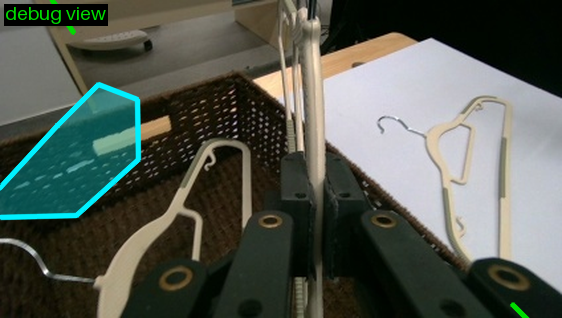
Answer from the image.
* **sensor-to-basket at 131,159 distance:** 12.7 in
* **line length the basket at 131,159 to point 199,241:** 4.7 in
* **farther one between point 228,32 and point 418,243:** point 228,32
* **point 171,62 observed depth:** 65.4 in
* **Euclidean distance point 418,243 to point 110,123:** 11.8 in
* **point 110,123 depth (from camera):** 11.1 in
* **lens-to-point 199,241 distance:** 12.1 in
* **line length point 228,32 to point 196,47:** 11.7 in
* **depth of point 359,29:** 61.9 in
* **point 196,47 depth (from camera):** 71.2 in
